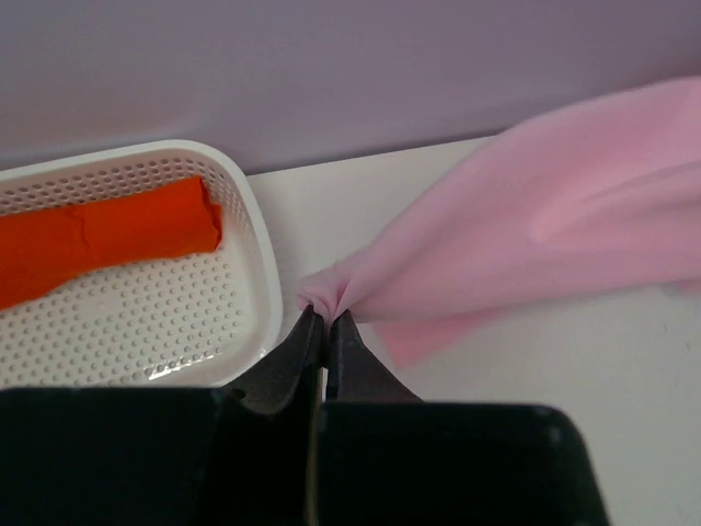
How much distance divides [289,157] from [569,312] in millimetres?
387

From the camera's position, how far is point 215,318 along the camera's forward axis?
0.454 meters

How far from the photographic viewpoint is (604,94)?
549 mm

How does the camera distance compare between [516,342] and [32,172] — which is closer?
[32,172]

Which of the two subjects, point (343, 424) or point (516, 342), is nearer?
point (343, 424)

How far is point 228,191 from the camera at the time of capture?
0.430 metres

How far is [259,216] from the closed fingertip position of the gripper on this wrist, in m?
0.279

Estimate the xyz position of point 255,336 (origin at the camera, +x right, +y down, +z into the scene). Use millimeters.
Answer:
(-93, 71, 426)

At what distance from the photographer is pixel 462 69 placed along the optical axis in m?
0.413

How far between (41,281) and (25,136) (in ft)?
0.452

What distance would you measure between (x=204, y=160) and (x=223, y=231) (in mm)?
87

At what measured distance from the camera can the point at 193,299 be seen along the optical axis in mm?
453

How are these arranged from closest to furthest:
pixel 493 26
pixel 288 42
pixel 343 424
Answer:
1. pixel 343 424
2. pixel 288 42
3. pixel 493 26

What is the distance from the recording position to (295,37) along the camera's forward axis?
31.7cm

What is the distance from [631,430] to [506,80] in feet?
1.404

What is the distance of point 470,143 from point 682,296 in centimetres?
34.2

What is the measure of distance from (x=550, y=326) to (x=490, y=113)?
268mm

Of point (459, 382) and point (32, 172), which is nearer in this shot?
point (32, 172)

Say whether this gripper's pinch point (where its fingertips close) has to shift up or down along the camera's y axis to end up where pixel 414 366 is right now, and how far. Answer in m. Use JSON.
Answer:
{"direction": "down", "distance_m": 0.095}

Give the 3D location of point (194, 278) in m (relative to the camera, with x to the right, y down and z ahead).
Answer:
(-0.165, 0.014, 0.458)

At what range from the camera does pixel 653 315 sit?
0.541 metres

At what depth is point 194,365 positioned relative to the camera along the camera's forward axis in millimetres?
434

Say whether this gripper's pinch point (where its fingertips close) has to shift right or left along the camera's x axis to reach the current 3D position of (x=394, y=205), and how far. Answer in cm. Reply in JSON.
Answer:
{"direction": "right", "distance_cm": 6.2}

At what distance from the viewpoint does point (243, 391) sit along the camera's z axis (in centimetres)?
7.6

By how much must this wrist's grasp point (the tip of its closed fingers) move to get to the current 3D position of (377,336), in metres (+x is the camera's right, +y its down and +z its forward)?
(0.037, 0.061, 0.325)

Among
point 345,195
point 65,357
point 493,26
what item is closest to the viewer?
point 493,26

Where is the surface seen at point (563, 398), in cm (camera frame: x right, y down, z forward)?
(25.1, 15.5, 49.7)
